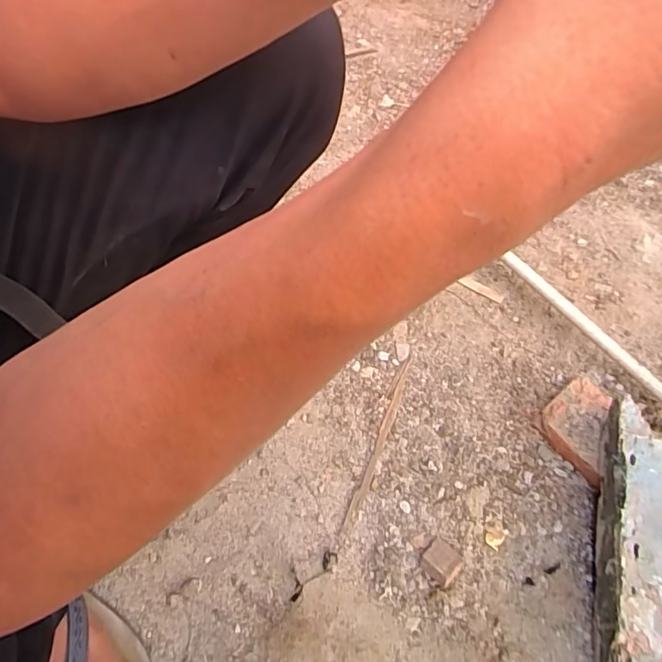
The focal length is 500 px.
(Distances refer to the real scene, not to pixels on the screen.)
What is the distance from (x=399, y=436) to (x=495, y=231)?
477 mm

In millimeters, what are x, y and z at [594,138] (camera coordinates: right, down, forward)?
(51, -37, 97)

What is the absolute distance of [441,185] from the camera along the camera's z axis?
3.99 inches

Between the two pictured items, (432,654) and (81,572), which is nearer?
(81,572)

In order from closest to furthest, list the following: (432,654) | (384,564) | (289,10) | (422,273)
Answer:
1. (422,273)
2. (289,10)
3. (432,654)
4. (384,564)

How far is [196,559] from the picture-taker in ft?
1.654

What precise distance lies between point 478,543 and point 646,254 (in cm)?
45.7

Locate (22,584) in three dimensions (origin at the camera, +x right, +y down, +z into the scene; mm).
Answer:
(-95, 78, 155)

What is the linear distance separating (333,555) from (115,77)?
1.450 feet

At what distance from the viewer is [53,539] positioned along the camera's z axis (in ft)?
0.498

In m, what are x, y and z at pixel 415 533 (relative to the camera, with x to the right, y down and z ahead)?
(0.085, 0.204, 0.504)

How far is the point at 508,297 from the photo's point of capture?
25.75 inches

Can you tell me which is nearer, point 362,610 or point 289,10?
point 289,10

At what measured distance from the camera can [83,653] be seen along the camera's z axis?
1.417 ft

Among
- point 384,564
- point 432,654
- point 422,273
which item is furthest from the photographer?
point 384,564

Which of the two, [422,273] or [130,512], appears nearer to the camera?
[422,273]

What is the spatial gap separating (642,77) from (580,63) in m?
0.013

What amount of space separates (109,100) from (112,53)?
29 mm

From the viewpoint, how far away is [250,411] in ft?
0.476

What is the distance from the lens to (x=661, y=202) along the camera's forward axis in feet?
2.363

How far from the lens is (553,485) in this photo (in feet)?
1.750

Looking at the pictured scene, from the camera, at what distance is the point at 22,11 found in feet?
0.678

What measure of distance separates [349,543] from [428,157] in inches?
18.62
